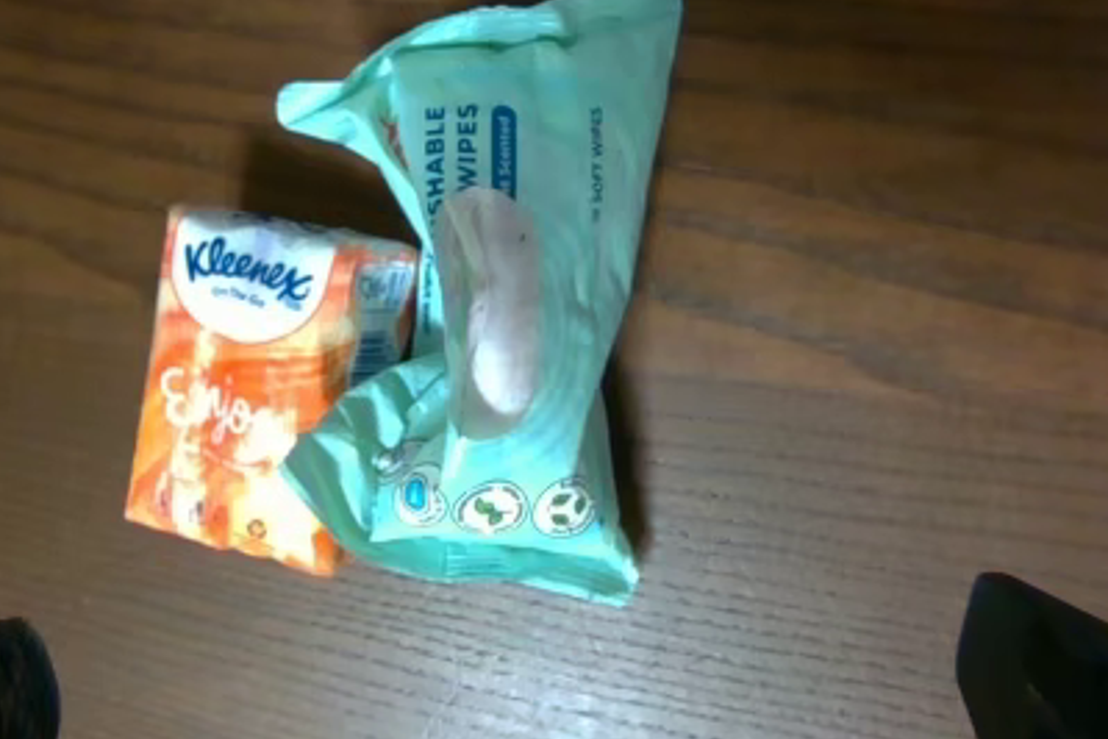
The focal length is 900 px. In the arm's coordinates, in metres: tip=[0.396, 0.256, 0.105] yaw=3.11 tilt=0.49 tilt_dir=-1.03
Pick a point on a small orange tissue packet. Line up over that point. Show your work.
Small orange tissue packet: pixel (287, 295)
Where the gripper would land: (601, 519)
Gap right in the image ≈ -0.063 m
Gap up in the image ≈ 0.044 m
Image right, in the arm's axes = (cos(yaw), sin(yaw)) = (cos(3.11), sin(3.11)) = (-1.000, 0.032)
Image up, in the arm's axes = (-sin(yaw), cos(yaw)) = (-0.032, -1.000)
Move = gap right × image right + gap up × image up = -0.063 × (-1.000, 0.032) + 0.044 × (-0.032, -1.000) = (0.062, -0.046) m
New position = tip + move = (0.396, 0.256) + (0.062, -0.046) = (0.458, 0.210) m
Distance to move = √(0.062² + (-0.046)²) = 0.077 m
Lined up before moving (within 0.02 m)? 0.077 ≥ 0.02, so no
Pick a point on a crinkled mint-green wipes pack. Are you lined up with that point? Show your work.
Crinkled mint-green wipes pack: pixel (448, 470)
Where the gripper would land: (601, 519)
Gap right in the image ≈ -0.024 m
Gap up in the image ≈ 0.011 m
Image right, in the arm's axes = (cos(yaw), sin(yaw)) = (cos(3.11), sin(3.11)) = (-1.000, 0.032)
Image up, in the arm's axes = (-sin(yaw), cos(yaw)) = (-0.032, -1.000)
Move = gap right × image right + gap up × image up = -0.024 × (-1.000, 0.032) + 0.011 × (-0.032, -1.000) = (0.024, -0.012) m
New position = tip + move = (0.396, 0.256) + (0.024, -0.012) = (0.420, 0.244) m
Distance to move = √(0.024² + (-0.012)²) = 0.027 m
Lined up (within 0.02 m)? 0.027 ≥ 0.02, so no
